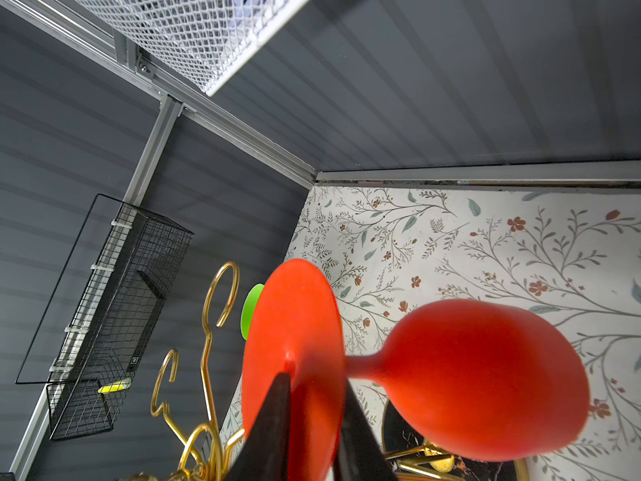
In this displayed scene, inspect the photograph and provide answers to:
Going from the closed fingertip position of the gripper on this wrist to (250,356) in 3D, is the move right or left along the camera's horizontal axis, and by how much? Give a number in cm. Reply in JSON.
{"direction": "left", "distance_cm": 2.9}

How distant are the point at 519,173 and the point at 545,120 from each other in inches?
3.30

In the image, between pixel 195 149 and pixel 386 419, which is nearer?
pixel 386 419

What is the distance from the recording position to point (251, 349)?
129mm

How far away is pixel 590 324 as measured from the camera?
267mm

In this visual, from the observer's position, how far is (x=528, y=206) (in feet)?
1.10

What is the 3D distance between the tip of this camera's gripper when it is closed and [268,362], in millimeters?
25

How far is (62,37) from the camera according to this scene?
1.493 feet

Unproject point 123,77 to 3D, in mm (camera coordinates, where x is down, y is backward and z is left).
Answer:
(-306, -517, 395)

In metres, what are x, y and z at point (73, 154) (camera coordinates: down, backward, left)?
(-0.155, -0.496, 0.474)

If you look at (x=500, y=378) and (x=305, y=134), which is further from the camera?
(x=305, y=134)

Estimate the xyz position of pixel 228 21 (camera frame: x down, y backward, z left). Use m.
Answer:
(-0.105, -0.134, 0.048)

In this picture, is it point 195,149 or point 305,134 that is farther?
point 195,149

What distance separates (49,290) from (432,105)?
0.73 m

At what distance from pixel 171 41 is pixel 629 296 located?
414 mm

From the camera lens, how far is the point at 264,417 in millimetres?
73

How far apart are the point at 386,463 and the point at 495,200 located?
0.39 m

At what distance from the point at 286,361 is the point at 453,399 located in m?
0.06

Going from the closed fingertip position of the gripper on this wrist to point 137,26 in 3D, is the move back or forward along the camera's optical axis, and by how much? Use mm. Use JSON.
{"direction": "forward", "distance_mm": 61}

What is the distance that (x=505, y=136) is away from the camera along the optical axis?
13.25 inches

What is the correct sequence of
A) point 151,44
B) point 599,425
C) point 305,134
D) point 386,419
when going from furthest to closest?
point 305,134 > point 386,419 > point 599,425 > point 151,44

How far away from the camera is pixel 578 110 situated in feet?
0.86

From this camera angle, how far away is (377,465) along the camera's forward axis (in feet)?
0.20

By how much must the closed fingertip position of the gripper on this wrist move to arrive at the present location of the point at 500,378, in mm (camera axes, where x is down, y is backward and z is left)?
(-4, -1, -66)

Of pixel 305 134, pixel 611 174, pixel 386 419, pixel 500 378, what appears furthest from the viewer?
pixel 305 134

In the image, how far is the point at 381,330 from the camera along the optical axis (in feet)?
1.44

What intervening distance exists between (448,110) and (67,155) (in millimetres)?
657
